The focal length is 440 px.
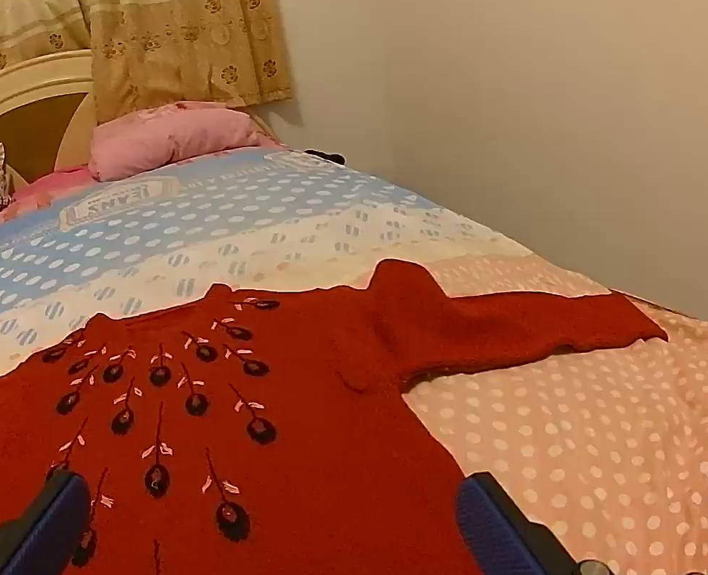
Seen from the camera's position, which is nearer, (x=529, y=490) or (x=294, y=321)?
(x=529, y=490)

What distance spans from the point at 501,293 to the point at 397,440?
260 millimetres

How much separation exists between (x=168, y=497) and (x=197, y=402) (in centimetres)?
9.6

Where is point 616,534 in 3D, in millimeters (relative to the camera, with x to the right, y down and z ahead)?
(179, 146, 215)

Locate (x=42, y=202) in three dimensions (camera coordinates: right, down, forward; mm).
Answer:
(-923, -296, 1087)

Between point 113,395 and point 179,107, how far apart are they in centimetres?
150.3

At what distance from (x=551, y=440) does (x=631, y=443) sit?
0.073 meters

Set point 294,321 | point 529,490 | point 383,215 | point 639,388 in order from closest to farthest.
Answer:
point 529,490
point 639,388
point 294,321
point 383,215

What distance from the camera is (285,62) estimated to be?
1.806 metres

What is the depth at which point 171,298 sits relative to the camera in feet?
1.638

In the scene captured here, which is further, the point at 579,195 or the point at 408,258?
the point at 579,195

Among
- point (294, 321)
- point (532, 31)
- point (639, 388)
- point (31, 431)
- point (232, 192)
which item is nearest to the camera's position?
point (31, 431)

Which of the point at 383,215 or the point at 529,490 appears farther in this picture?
the point at 383,215

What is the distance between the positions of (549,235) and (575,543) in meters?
1.428

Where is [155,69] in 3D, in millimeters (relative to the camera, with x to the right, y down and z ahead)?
(-746, -917, 1508)

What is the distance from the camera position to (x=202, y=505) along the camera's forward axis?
24.3 cm

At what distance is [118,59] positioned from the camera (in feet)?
4.615

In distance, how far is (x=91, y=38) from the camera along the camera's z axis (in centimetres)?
132.9

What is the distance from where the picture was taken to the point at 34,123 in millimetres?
1347

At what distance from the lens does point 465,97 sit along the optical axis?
1615 mm

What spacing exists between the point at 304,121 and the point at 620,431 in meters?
1.978

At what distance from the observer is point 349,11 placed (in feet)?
6.086

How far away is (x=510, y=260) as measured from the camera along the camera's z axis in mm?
592
